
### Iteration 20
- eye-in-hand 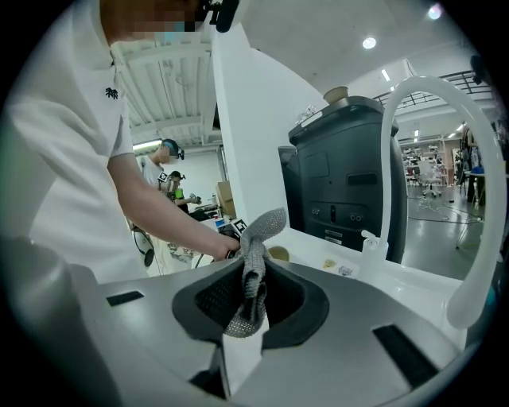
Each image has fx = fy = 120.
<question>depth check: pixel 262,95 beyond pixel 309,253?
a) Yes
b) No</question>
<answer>a)</answer>
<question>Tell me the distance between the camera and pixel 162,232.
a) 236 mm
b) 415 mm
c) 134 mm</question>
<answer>a)</answer>
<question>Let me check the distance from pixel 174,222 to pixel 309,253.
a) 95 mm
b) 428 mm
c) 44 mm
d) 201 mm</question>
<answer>b)</answer>
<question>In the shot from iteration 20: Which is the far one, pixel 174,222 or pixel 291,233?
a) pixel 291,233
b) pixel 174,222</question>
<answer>a)</answer>
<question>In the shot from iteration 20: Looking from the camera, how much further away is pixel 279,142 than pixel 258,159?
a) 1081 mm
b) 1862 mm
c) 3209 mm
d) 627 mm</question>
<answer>d)</answer>

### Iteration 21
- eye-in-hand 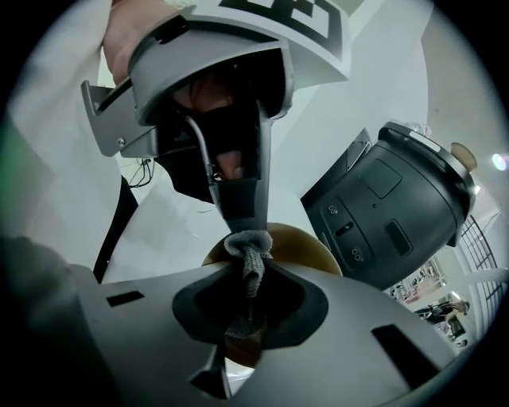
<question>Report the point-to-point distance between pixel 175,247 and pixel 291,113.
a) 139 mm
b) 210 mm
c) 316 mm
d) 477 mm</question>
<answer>d)</answer>
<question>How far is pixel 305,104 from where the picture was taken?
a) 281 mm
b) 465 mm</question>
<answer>a)</answer>
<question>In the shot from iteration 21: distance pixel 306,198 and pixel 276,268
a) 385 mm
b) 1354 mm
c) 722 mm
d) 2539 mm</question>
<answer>c)</answer>

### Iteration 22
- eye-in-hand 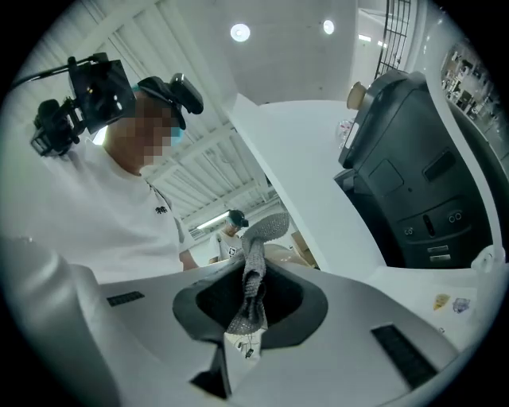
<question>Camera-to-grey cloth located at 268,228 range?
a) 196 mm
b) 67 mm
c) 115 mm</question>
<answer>c)</answer>
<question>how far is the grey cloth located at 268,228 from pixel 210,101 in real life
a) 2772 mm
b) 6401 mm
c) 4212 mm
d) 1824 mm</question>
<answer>d)</answer>
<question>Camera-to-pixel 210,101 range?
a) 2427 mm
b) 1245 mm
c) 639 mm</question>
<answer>b)</answer>
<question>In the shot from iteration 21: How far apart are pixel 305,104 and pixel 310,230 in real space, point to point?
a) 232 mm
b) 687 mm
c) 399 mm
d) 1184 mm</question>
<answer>c)</answer>

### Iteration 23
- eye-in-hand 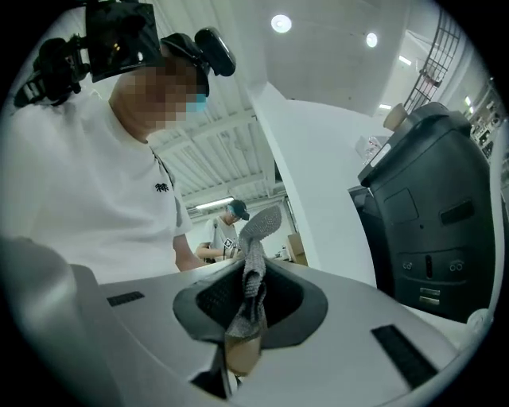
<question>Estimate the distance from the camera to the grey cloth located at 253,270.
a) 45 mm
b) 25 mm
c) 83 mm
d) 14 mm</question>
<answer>c)</answer>
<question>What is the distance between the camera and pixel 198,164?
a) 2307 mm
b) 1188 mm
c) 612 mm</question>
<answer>a)</answer>
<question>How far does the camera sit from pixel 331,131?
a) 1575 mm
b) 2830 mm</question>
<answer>a)</answer>

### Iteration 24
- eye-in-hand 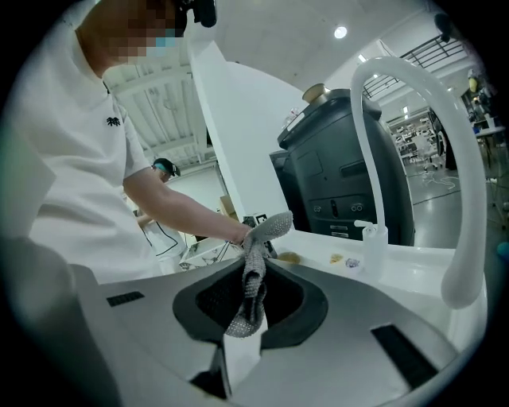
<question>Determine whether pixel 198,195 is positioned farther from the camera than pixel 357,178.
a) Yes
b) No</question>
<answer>a)</answer>
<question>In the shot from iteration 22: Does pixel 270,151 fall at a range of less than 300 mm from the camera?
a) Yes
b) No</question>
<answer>b)</answer>
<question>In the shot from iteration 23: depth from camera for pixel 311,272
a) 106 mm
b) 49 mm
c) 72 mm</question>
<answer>c)</answer>
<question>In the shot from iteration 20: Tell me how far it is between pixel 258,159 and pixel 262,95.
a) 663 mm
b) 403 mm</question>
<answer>b)</answer>
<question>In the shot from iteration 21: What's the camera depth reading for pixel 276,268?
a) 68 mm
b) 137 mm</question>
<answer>a)</answer>
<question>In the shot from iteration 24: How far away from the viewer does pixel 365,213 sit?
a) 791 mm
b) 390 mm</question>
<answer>b)</answer>
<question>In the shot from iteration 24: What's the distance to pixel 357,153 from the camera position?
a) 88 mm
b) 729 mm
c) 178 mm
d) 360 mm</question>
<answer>d)</answer>
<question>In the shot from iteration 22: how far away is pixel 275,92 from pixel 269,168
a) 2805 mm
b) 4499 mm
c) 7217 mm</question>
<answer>a)</answer>
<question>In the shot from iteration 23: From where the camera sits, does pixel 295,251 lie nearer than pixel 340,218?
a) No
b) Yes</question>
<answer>a)</answer>
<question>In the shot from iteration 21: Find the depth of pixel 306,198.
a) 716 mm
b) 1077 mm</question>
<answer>a)</answer>
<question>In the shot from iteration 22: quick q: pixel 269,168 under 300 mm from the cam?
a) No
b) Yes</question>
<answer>a)</answer>
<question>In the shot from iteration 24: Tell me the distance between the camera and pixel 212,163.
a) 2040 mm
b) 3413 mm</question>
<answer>b)</answer>
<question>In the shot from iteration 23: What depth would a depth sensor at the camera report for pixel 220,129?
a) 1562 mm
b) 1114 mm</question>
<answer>a)</answer>
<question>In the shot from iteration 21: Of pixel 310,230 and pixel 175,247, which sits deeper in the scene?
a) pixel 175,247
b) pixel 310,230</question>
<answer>b)</answer>
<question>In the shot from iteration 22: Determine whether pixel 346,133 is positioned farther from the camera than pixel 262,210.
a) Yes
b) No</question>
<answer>b)</answer>
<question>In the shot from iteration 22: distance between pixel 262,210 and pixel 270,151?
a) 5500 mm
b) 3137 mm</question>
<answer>b)</answer>
